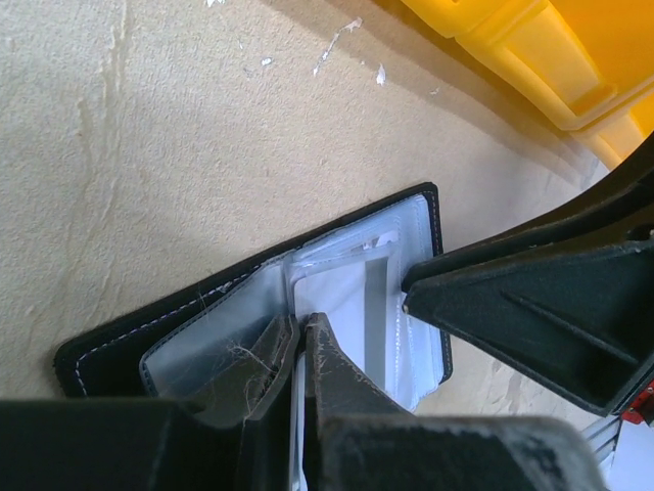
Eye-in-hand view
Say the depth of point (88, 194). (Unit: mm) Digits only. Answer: 105
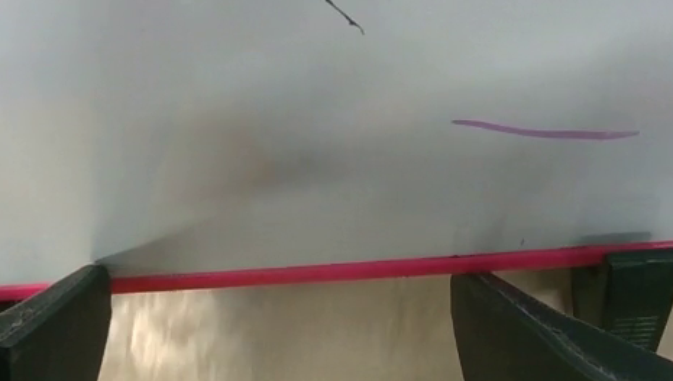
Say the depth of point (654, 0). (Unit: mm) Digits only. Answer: 115
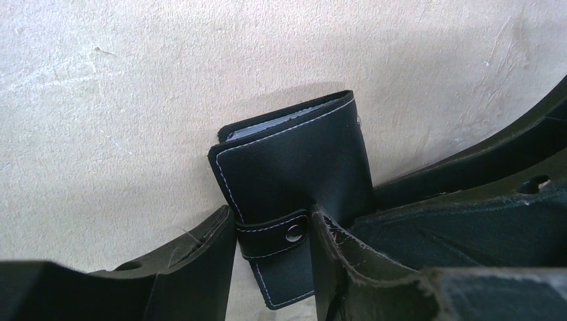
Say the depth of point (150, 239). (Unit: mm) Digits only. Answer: 147
